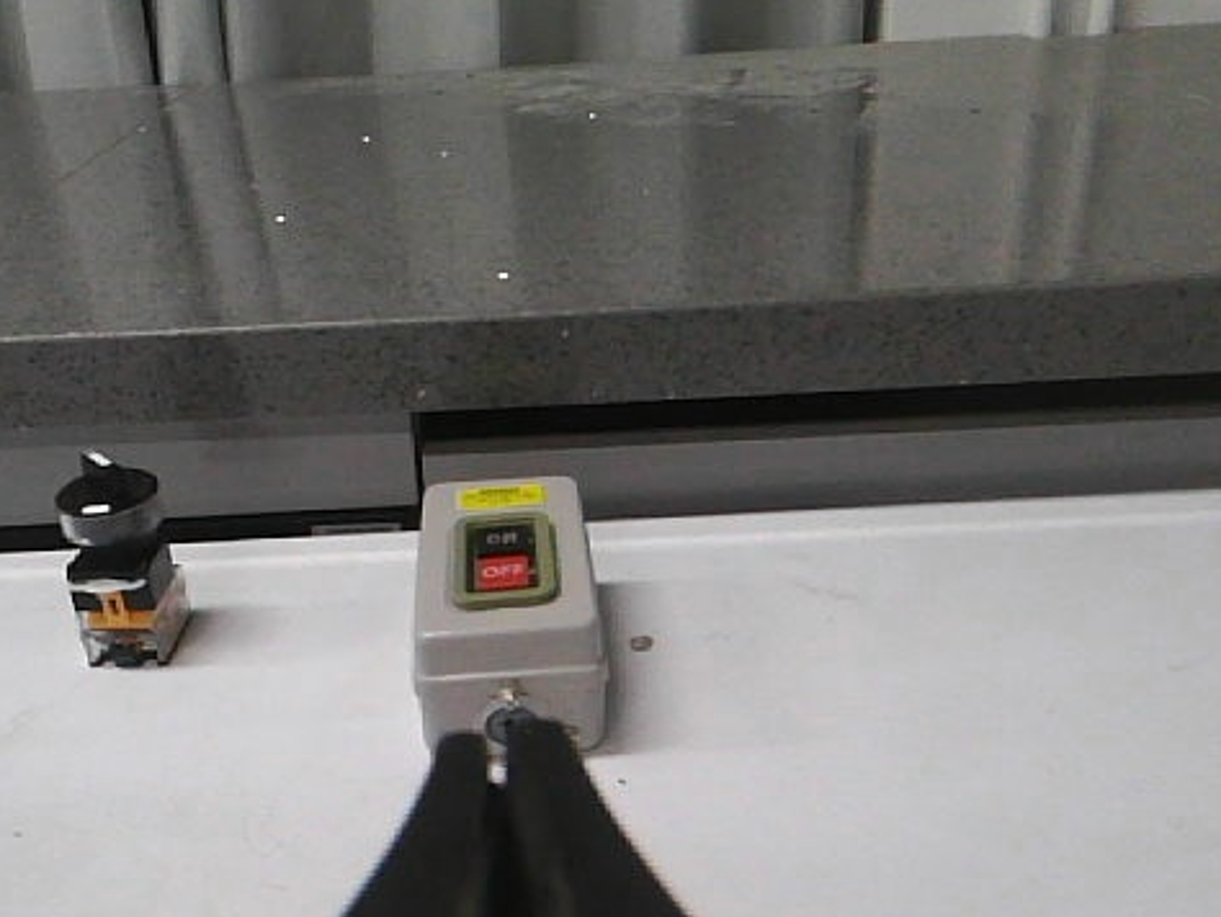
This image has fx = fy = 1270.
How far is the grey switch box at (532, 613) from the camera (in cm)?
39.1
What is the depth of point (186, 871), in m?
0.363
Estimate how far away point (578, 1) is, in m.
1.079
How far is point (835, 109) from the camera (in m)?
0.802
